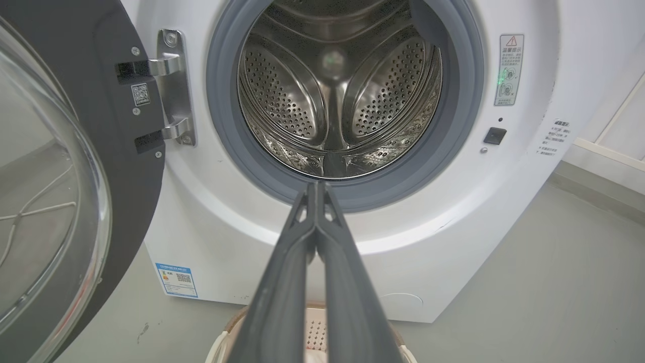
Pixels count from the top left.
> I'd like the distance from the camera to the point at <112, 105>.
The camera is 0.229 m from the point at <112, 105>.
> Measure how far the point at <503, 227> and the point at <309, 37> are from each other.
Straight line: 0.568 m.
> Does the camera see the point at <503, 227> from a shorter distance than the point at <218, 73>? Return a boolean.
false
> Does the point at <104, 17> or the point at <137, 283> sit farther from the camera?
The point at <137, 283>, I'd say.
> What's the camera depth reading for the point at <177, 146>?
Looks like 0.349 m.
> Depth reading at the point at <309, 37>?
Roughly 0.602 m.
